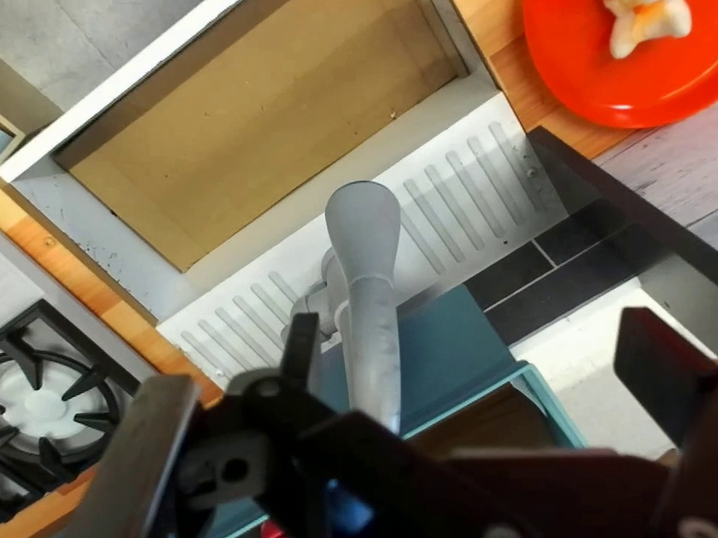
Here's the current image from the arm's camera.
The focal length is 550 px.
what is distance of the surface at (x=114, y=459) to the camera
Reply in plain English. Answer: 9.3 centimeters from the camera.
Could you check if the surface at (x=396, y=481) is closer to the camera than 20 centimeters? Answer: Yes
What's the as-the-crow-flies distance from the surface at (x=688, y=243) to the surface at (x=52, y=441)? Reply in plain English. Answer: approx 48.5 centimeters
